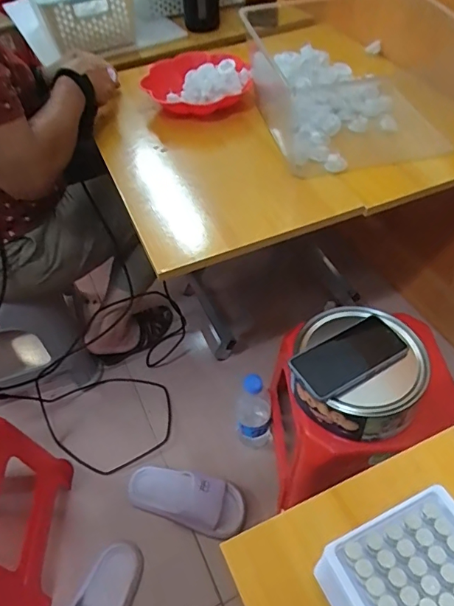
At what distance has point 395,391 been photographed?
2.239 ft

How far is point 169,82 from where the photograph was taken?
95.2cm

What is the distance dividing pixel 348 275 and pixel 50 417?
2.642 ft

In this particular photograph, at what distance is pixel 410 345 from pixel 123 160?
2.100 ft

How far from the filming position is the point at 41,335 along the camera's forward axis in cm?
92.6

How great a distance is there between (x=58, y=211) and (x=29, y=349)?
0.476m

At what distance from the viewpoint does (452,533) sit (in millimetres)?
315

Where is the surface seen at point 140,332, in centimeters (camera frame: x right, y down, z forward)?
(-19.7, 6.6, 108.2)

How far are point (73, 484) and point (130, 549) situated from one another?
170 mm

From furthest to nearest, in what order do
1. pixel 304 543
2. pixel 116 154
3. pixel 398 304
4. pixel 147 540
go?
pixel 398 304
pixel 116 154
pixel 147 540
pixel 304 543

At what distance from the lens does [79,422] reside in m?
0.980

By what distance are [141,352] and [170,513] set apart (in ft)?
1.242

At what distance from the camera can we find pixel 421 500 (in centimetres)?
32.9

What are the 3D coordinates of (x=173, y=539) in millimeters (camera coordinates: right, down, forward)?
(-92, 408, 821)

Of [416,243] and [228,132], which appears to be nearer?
[228,132]

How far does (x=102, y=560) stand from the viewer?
0.813 meters

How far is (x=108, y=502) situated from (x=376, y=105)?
2.843 ft

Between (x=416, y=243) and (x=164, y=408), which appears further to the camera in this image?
(x=416, y=243)

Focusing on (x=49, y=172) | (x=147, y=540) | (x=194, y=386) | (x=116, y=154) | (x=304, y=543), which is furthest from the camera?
(x=194, y=386)

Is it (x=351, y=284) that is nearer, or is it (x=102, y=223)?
(x=102, y=223)

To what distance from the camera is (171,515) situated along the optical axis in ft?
2.716

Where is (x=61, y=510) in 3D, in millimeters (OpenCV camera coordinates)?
(-307, 385, 881)

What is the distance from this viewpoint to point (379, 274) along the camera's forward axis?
1258 millimetres
